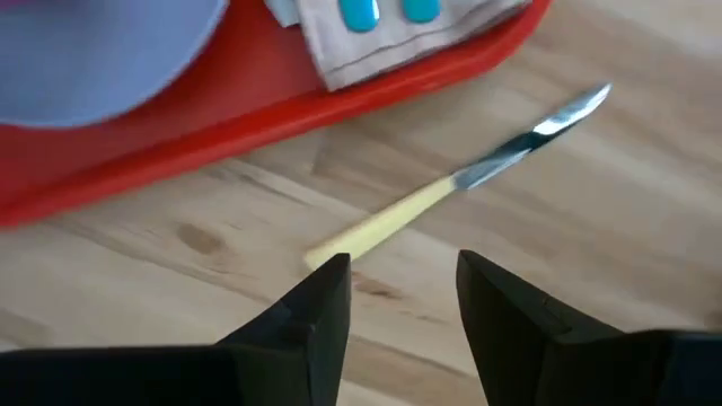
Prompt: Approach-axis distance from fingertips to the shiny metal blade at (x=560, y=122), please.
A: 9 cm B: 6 cm C: 21 cm D: 13 cm
Response: D

Prompt: What's the fingertip-to-target distance if the target is the cream-handled knife at (x=362, y=237)?
A: 7 cm B: 14 cm C: 30 cm
Response: B

Prompt: How far forward must the end effector still travel before its fingertips draw even with the pale napkin at (x=354, y=55)?
A: 6 cm B: 12 cm C: 24 cm
Response: B

Prompt: is it lined up with the pale napkin at (x=354, y=55) within 3 cm or not
A: No B: Yes
Response: A

Prompt: How much should the claw move across and up or down to aim at the shiny metal blade at (x=560, y=122)?
A: 11 cm left, 2 cm down B: 11 cm right, 2 cm down C: 11 cm left, 2 cm up D: 11 cm right, 2 cm up
Response: D

